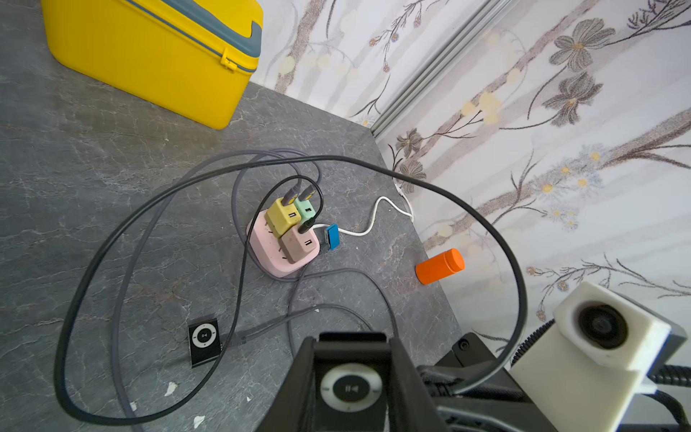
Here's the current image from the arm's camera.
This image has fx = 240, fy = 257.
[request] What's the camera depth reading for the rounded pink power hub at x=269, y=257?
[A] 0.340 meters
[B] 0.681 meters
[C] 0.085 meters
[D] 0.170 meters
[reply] A
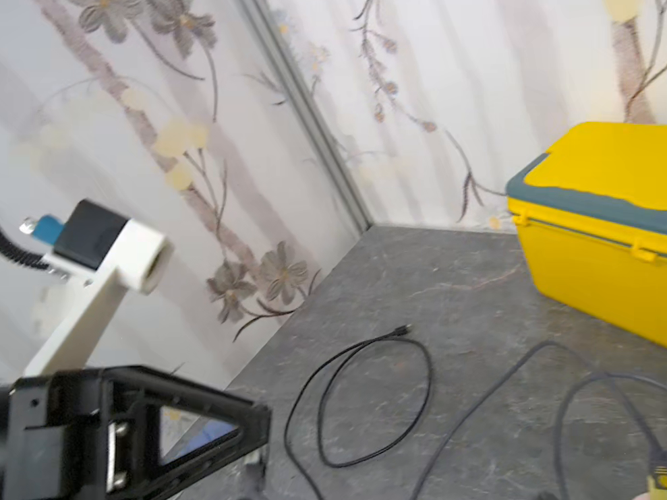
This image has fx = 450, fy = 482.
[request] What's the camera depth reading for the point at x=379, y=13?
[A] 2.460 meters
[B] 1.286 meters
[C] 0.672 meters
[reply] C
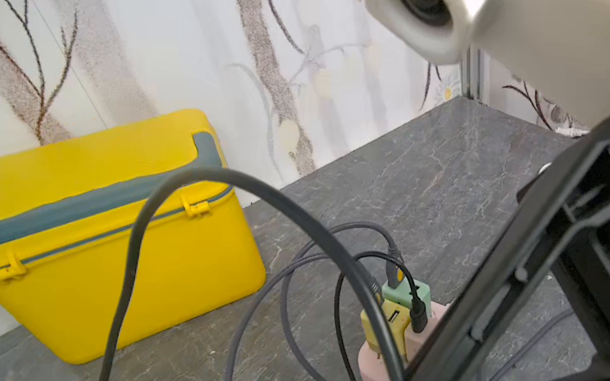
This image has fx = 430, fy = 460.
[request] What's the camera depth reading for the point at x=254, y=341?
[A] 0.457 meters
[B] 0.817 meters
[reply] A
